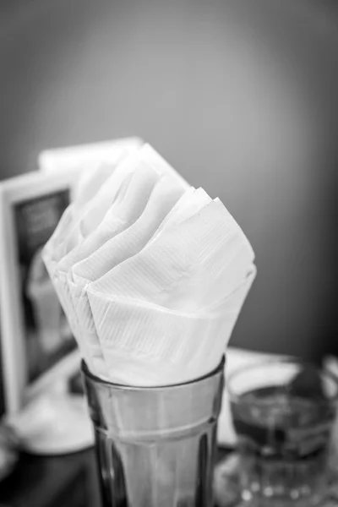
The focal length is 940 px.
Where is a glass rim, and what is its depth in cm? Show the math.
Position in the image: (149, 388)
Edges: (85, 376), (222, 373)
Span in the image = sqrt((222 - 85)**2 + (376 - 373)**2) = 137 px
Physical span ~ 7.6 cm
Depth = focal length * physical span / span in the image = 940 * 7.6 / 137 = 52.1 cm
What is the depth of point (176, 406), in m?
0.50
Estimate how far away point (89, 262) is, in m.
0.49
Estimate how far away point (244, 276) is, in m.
0.50
